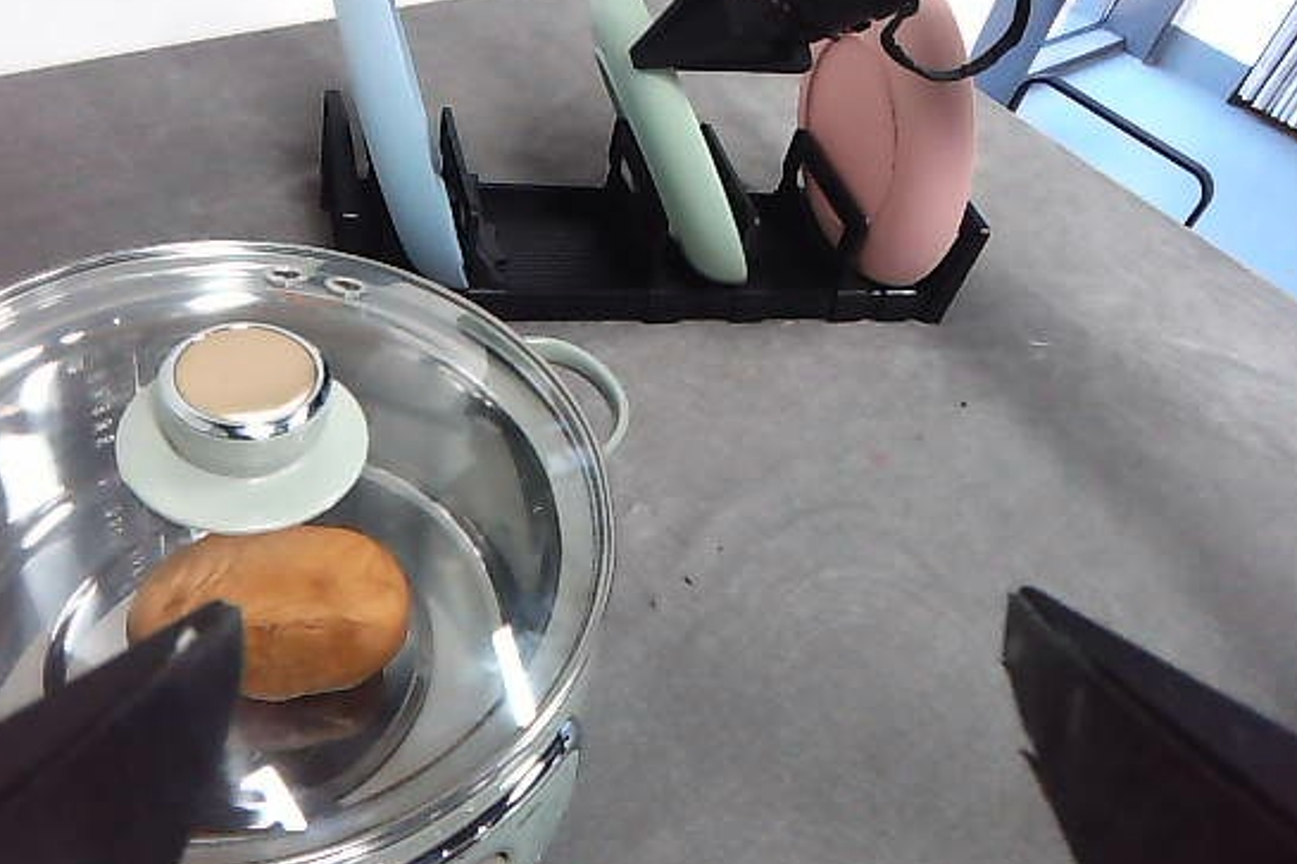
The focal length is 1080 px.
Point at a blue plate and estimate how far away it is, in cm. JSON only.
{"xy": [379, 65], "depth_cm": 51.0}
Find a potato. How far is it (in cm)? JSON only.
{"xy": [320, 596], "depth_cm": 37.3}
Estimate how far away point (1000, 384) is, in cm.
71.5
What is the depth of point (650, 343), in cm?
66.2
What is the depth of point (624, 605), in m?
0.519
